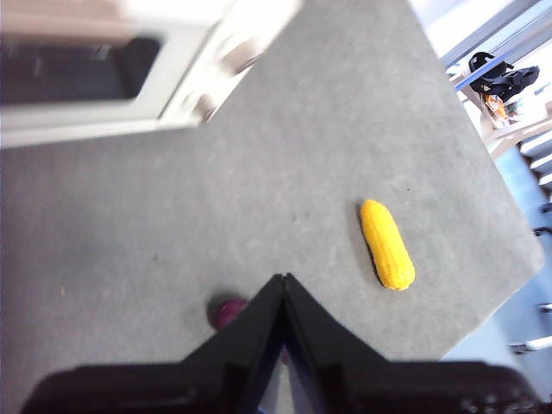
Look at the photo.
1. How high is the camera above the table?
0.376 m
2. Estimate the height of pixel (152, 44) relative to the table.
0.145 m
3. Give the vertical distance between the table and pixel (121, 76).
0.095 m
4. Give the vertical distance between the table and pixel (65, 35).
0.184 m
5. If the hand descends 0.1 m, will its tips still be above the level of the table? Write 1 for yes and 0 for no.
1
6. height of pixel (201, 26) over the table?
0.173 m
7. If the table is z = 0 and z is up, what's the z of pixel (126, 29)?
0.191 m
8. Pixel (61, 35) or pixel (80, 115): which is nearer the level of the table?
pixel (80, 115)
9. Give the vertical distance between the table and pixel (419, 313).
0.000 m
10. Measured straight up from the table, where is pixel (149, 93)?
0.082 m
